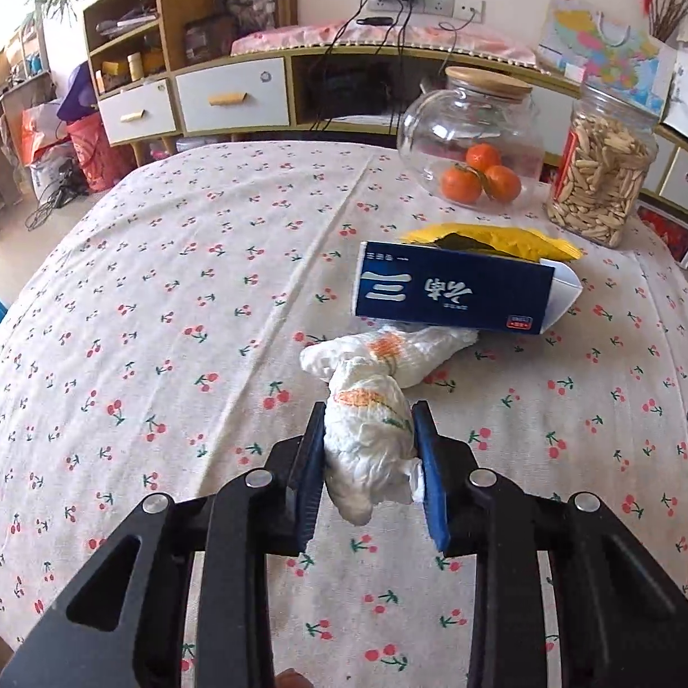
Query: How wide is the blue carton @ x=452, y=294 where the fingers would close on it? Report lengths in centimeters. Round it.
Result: Approx. 4cm.
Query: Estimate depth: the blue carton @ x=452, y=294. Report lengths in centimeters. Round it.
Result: Approx. 17cm.
